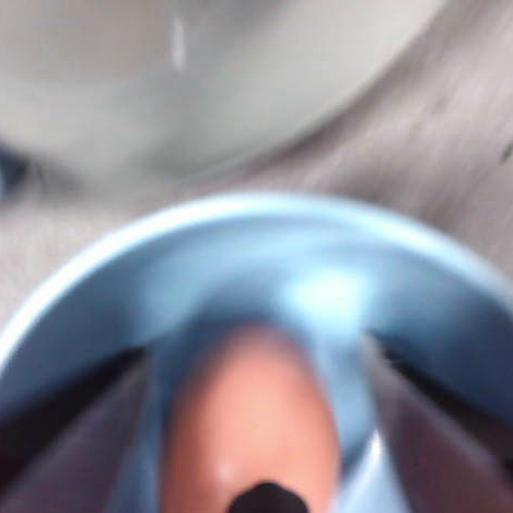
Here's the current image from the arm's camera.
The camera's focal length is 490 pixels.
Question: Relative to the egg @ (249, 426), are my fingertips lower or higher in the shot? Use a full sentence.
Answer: The fingertips are higher in the shot.

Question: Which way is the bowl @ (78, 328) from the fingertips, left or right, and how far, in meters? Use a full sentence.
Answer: For the fingers to line up with the bowl @ (78, 328), the hand should shift 0.039 m left.

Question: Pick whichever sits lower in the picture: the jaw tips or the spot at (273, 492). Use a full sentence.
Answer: The spot at (273, 492) is lower in the picture.

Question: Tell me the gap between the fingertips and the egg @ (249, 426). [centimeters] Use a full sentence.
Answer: Right now, the egg @ (249, 426) is 3.0 cm from the gripper tips.

